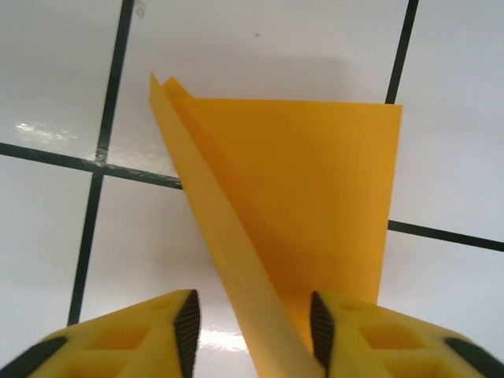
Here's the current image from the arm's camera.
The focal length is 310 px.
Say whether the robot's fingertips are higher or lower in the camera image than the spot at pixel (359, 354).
Higher
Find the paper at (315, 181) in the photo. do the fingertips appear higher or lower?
Lower
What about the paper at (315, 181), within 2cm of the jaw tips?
No
